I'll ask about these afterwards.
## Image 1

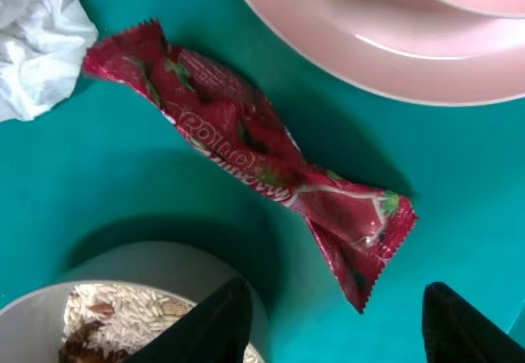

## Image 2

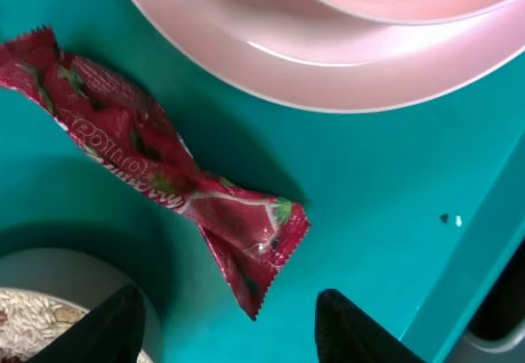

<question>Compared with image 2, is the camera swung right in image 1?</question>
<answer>No</answer>
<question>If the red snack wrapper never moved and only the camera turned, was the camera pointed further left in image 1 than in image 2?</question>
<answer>Yes</answer>
